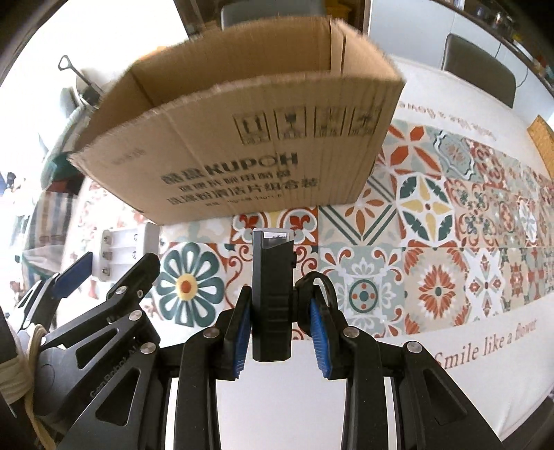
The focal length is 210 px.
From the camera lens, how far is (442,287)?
18.1 centimetres

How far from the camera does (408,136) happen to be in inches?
9.57

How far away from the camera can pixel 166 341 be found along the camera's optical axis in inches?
7.69

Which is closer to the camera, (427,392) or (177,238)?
(427,392)

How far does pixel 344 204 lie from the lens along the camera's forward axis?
22.1 centimetres

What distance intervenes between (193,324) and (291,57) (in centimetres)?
30.5

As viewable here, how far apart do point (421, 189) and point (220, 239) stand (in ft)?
0.807

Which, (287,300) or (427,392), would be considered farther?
(287,300)

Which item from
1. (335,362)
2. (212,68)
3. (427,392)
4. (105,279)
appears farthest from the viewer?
(212,68)

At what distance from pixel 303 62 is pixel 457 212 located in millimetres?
259

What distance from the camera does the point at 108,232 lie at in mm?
145

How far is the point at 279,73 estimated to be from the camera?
18.9 cm

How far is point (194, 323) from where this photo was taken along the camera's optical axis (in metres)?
0.199

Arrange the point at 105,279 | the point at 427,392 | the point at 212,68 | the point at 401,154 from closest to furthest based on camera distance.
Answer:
the point at 427,392 < the point at 105,279 < the point at 212,68 < the point at 401,154

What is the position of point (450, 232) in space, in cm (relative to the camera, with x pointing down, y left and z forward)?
(-0.7, -20.5, 19.7)

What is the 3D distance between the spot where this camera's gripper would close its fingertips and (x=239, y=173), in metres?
0.092

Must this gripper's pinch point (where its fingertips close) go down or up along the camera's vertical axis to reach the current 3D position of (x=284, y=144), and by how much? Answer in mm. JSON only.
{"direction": "up", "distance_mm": 94}

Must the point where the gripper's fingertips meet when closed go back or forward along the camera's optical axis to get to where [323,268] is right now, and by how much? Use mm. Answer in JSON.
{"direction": "forward", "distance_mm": 74}

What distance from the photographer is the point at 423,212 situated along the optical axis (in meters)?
0.208

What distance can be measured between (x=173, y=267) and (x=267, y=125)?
18.7 cm

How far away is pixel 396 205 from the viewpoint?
0.704 ft

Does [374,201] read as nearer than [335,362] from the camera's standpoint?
No

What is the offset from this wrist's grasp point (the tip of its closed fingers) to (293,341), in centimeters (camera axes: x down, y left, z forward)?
(6.1, -1.1, 5.6)

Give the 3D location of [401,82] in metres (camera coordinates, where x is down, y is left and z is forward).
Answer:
(-0.081, -0.063, 0.076)

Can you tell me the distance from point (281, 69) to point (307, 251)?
20.5cm

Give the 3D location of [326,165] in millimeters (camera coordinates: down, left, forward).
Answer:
(-53, -34, 147)

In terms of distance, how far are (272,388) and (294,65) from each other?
0.340 m
